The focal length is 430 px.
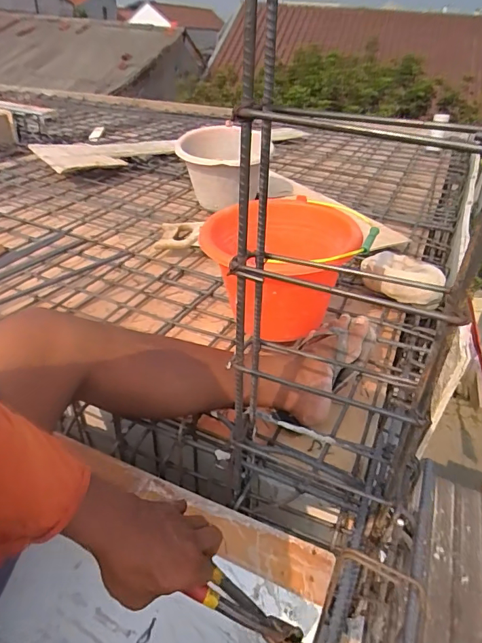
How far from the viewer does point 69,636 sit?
0.45m

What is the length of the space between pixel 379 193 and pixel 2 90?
2.15 metres

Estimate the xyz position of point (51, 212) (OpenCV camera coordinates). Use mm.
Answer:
(-538, -311, 1225)

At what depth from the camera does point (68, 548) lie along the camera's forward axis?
1.662ft

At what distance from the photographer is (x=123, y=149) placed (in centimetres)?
158.8

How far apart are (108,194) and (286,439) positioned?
1.03 meters

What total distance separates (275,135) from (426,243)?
1.09 meters

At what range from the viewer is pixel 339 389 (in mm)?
677

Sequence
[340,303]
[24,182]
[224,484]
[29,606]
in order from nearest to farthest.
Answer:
[29,606] → [224,484] → [340,303] → [24,182]

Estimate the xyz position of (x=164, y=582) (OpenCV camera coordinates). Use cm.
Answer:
(-6.1, 21.0, 35.2)

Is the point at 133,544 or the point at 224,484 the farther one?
the point at 224,484

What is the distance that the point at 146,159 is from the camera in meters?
1.56

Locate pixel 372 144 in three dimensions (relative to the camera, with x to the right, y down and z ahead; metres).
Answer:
(0.659, -0.888, 2.074)

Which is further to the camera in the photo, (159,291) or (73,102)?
(73,102)

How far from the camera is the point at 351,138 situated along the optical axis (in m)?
2.17

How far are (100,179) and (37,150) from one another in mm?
219

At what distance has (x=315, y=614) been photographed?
0.45m

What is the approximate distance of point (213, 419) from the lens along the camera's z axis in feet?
2.19

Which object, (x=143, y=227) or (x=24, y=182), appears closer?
(x=143, y=227)

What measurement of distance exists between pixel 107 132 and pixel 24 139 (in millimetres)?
397

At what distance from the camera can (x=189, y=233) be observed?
3.661ft

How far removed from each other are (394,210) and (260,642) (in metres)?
1.27

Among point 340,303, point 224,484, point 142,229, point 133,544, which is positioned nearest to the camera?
point 133,544
